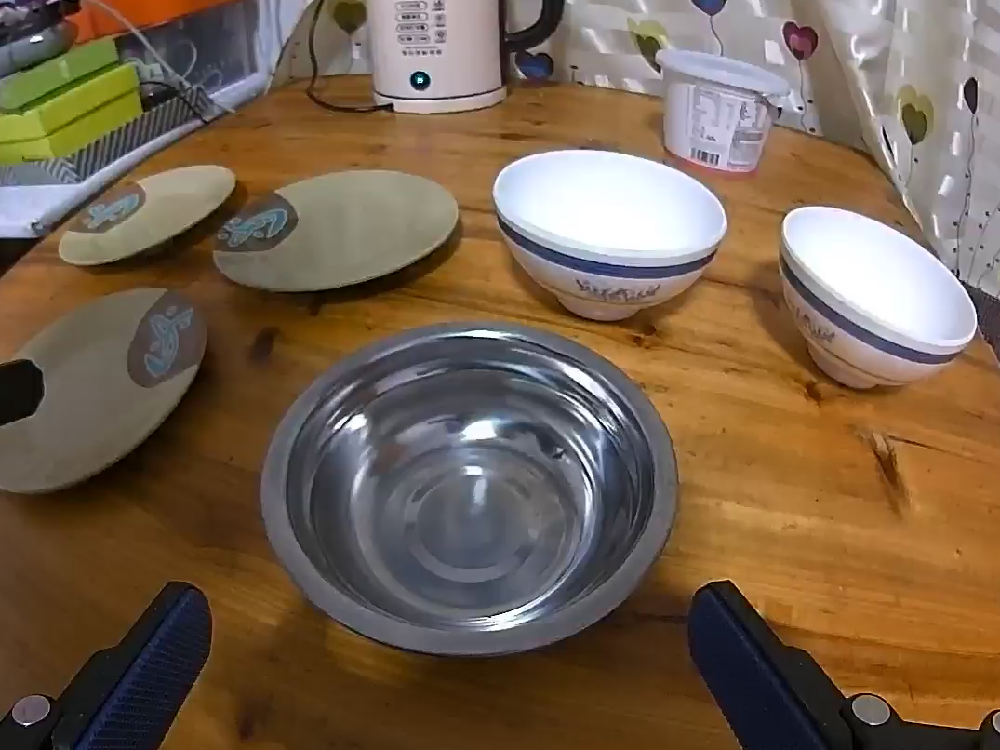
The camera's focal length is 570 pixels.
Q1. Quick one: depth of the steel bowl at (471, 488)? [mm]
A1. That's 208 millimeters.

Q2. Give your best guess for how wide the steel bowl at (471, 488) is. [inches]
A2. Something like 5.0 inches.

